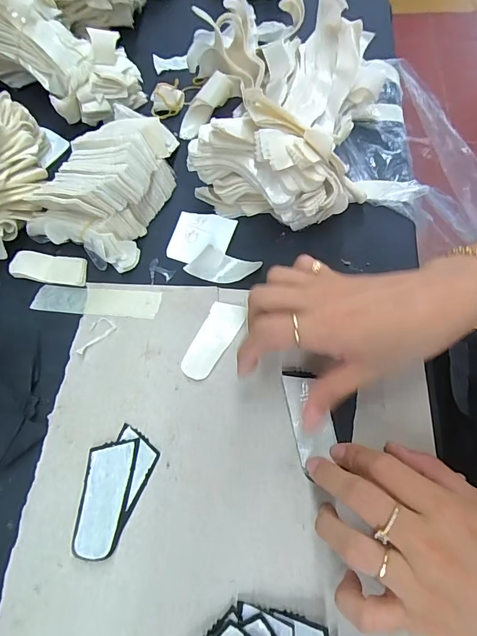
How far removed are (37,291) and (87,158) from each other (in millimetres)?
120

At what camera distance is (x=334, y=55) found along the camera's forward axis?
0.361 m

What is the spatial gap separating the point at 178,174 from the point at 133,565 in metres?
0.328

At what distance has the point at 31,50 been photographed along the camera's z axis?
408 mm

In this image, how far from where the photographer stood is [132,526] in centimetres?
25.9

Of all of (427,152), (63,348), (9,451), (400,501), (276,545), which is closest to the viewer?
(400,501)

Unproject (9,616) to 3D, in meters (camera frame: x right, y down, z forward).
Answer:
(-0.139, 0.181, 0.242)

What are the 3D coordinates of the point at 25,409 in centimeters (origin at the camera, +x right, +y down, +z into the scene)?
(-15.3, 6.6, 28.8)

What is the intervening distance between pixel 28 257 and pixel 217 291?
6.69 inches

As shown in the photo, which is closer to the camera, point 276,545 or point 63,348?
point 276,545

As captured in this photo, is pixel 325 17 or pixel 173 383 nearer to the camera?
pixel 173 383

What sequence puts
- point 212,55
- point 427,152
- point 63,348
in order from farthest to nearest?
point 427,152 → point 212,55 → point 63,348

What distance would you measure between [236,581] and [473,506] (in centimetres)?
14.4

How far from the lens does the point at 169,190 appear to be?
372 mm

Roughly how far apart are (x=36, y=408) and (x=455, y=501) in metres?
0.278

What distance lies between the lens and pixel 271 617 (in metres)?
0.229

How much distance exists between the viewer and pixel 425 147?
0.483 meters

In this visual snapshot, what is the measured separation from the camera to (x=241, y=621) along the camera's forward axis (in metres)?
0.230

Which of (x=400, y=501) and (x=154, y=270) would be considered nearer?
(x=400, y=501)

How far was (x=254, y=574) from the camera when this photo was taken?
9.69 inches

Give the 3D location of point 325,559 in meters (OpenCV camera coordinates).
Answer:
(0.054, 0.149, 0.247)

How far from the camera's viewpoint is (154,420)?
0.290 meters

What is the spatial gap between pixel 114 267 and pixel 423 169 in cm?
39.6
